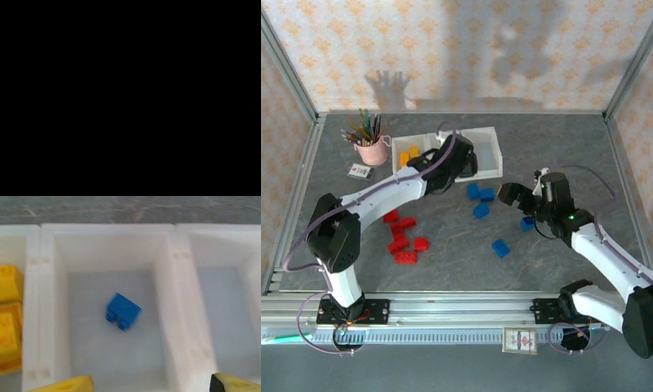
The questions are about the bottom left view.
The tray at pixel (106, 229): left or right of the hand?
left
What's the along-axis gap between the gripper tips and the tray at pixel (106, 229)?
136 mm
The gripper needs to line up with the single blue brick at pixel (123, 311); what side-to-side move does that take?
left by 27 mm
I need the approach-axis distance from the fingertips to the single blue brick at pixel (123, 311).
124 mm
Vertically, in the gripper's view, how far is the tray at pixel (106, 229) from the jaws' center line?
up by 48 mm
